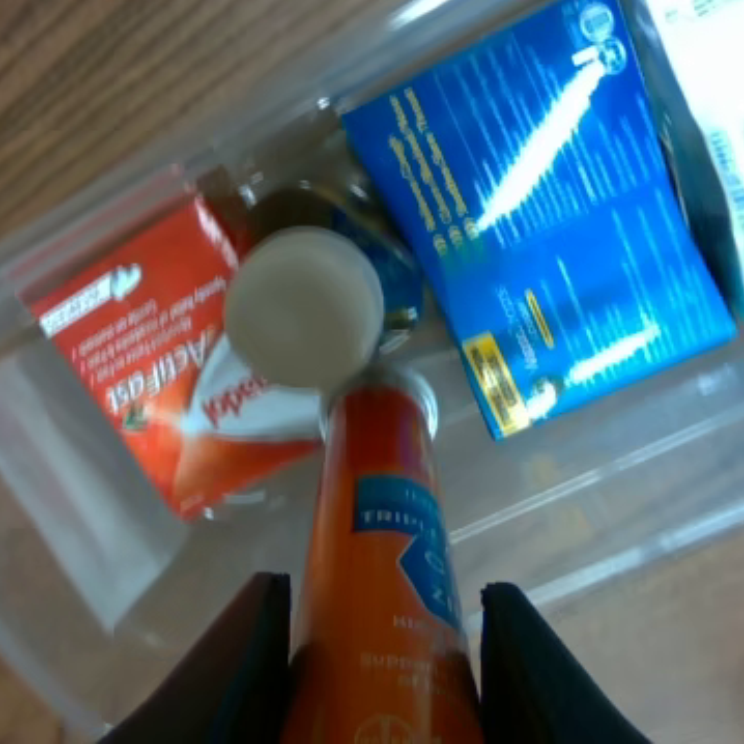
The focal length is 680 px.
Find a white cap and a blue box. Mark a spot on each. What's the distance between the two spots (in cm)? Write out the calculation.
White cap: at (303, 311), depth ≈ 12.5 cm
Blue box: at (506, 146), depth ≈ 18.5 cm
Difference across the image ≈ 7.1 cm
Depth difference = 18.5 - 12.5 = 6.0 cm
Straight-line distance = √(difference across the image² + depth difference²) = √(7.1² + 6.0²) = 9.3 cm
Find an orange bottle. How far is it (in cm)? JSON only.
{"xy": [382, 668], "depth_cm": 7.7}
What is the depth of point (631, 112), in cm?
17.9
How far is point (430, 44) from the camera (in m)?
0.214
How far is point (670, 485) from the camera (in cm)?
26.3
